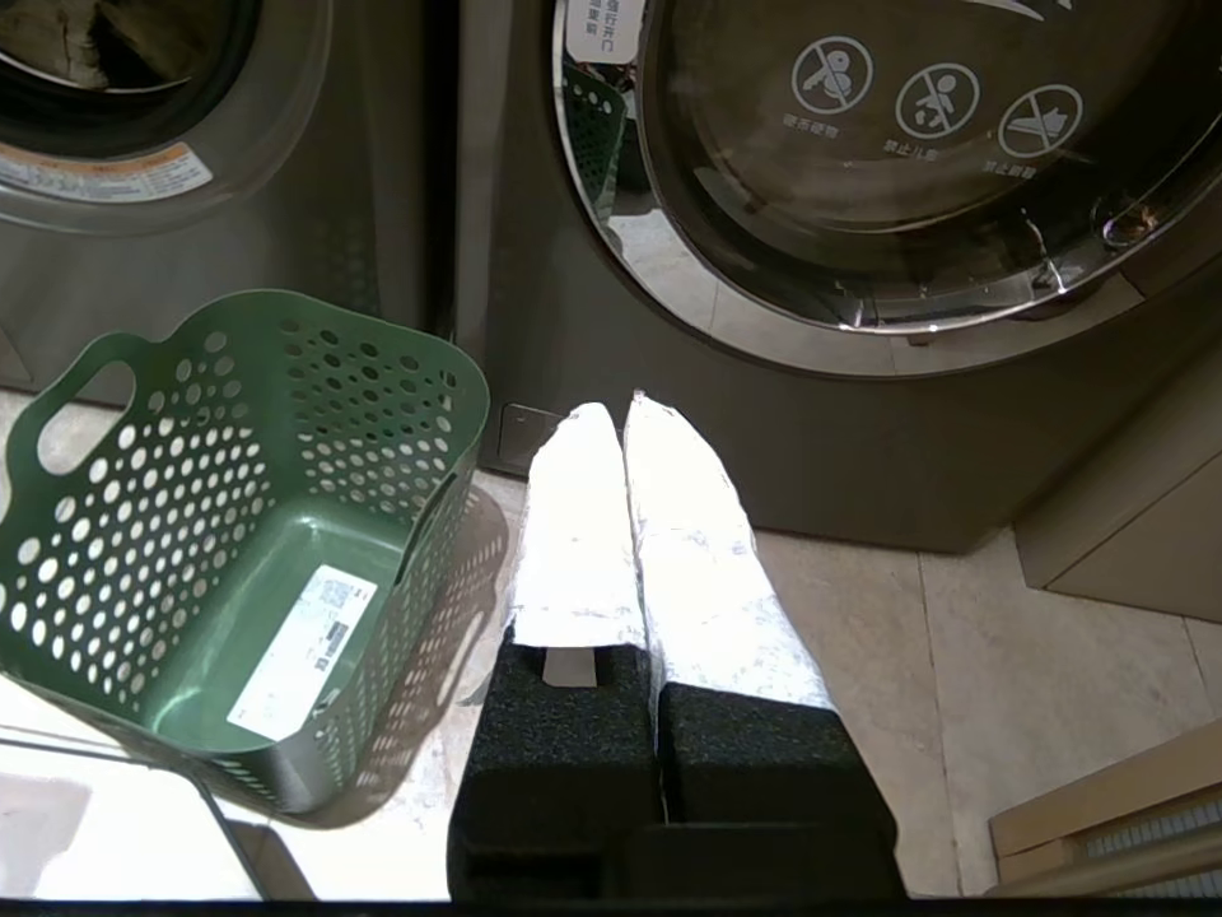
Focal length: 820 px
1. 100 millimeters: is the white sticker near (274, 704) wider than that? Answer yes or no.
No
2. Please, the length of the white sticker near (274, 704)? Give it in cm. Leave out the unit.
16.4
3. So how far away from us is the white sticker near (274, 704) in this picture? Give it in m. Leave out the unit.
0.731
